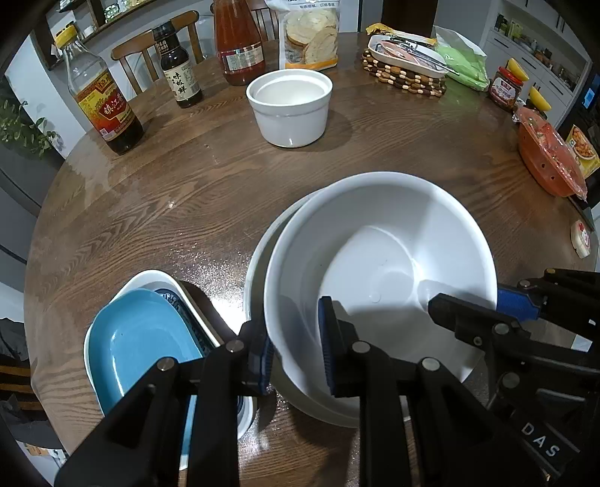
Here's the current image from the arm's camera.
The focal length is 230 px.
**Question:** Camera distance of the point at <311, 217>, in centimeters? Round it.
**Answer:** 10 cm

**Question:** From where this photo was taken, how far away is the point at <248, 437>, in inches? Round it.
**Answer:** 5 in

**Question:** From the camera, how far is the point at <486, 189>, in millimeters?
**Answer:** 198 mm

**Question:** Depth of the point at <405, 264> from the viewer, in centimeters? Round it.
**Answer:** 13 cm

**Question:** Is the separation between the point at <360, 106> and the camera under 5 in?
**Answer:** no

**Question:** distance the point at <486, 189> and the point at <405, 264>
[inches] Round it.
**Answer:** 7 in

